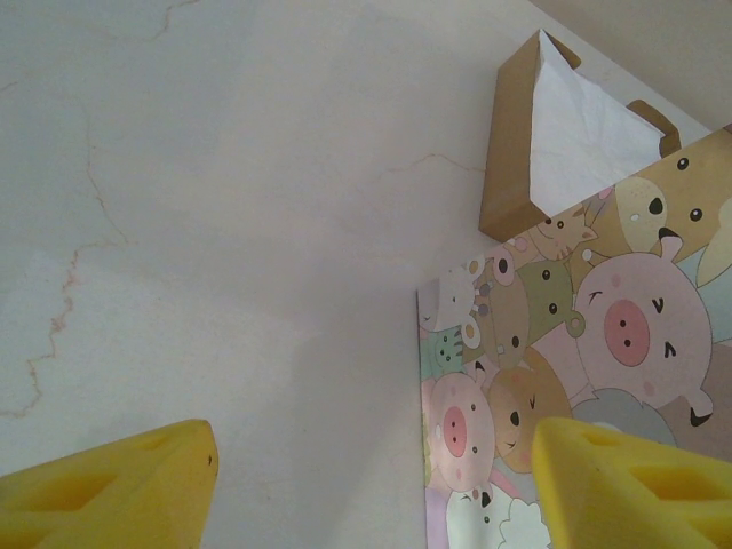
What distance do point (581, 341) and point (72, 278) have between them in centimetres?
25.5

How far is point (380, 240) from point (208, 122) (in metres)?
0.142

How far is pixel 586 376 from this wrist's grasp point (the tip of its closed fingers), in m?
0.140

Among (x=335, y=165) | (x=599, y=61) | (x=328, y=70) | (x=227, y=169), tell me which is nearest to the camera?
(x=227, y=169)

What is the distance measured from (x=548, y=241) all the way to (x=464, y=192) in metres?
0.172

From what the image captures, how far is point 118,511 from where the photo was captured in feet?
0.200

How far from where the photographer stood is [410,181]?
0.363 m

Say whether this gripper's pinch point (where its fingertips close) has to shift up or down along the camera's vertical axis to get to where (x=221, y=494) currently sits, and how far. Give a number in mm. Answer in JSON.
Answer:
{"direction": "down", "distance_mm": 82}

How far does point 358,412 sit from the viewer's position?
0.284 meters

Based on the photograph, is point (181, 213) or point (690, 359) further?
point (181, 213)

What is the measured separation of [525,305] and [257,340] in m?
0.154

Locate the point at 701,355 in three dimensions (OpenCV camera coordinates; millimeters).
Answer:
(117, 28, 155)

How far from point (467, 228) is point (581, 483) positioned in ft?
1.035

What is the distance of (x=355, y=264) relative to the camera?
0.316 metres

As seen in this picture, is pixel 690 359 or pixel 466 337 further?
pixel 466 337

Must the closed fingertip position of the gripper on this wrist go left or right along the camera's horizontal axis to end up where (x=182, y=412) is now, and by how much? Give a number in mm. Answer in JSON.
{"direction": "left", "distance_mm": 100}

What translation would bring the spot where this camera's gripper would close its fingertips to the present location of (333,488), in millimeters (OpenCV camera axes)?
(-21, 91, 169)

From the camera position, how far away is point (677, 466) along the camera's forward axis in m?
0.070

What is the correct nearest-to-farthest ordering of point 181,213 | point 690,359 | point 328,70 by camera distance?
point 690,359 → point 181,213 → point 328,70

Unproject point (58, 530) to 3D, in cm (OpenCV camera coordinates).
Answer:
(-4.0, 3.3, 5.7)

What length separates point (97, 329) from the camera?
232mm

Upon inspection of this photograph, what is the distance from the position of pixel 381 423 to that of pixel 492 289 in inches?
4.40

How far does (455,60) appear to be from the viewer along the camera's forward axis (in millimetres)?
438

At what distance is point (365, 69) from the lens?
378mm

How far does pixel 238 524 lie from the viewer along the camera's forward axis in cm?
23.5

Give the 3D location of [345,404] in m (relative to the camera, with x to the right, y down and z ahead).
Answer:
(-0.013, 0.082, 0.282)

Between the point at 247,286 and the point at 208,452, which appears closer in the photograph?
the point at 208,452
